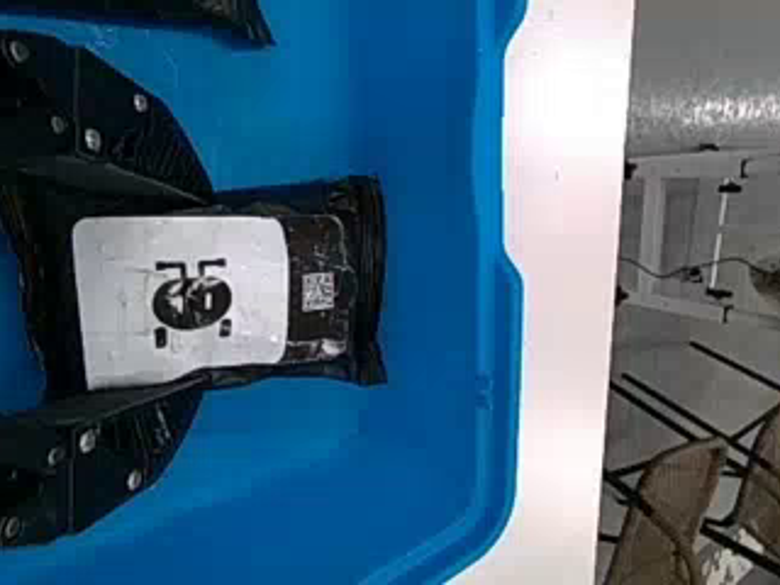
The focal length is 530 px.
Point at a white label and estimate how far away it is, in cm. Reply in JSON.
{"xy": [181, 276], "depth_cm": 16.6}
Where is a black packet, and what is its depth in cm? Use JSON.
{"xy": [330, 213], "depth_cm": 20.5}
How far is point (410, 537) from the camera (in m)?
0.211
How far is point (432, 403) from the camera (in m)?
0.227
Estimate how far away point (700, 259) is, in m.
2.002
